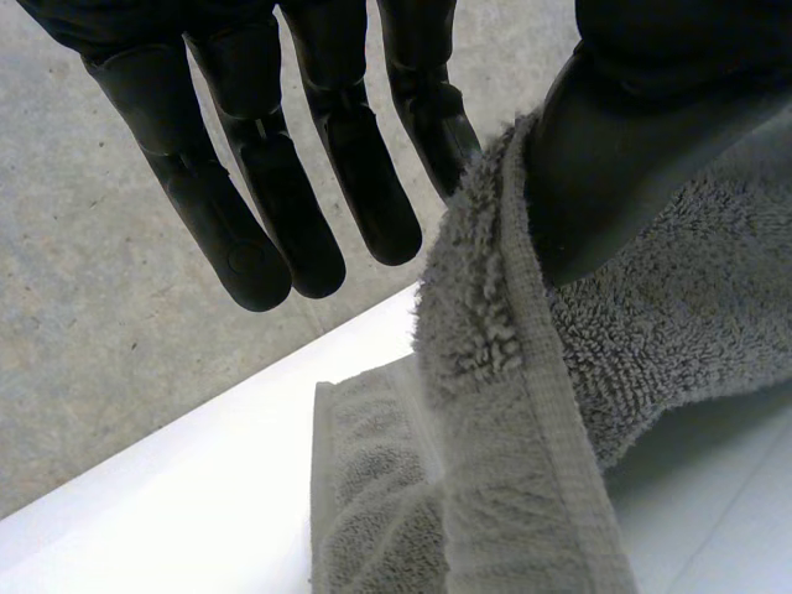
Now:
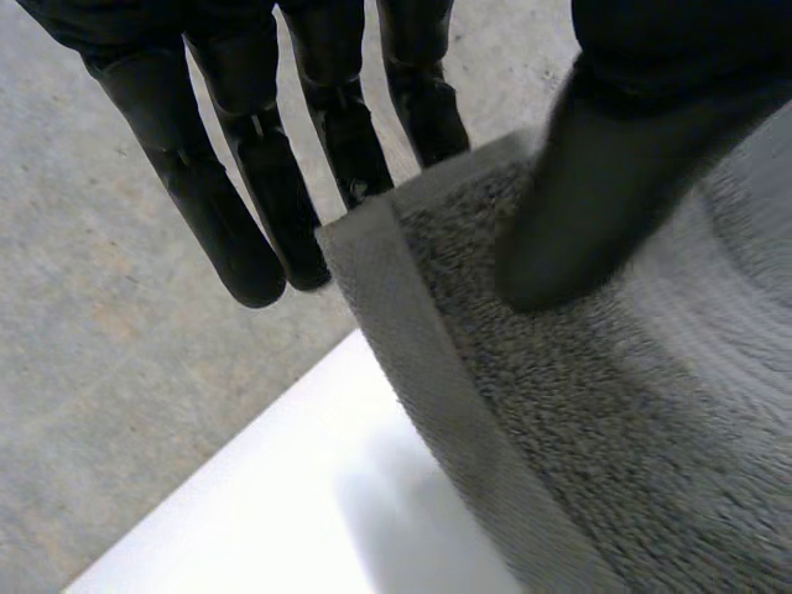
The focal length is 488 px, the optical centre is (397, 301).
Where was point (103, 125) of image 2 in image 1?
[48, 195]
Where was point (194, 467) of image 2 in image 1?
[45, 490]
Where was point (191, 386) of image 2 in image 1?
[62, 418]
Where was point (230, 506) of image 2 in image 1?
[72, 521]
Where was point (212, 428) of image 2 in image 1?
[71, 458]
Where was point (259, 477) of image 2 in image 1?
[103, 500]
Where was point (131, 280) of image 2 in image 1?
[35, 320]
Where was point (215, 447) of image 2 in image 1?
[70, 475]
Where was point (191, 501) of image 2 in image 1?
[35, 518]
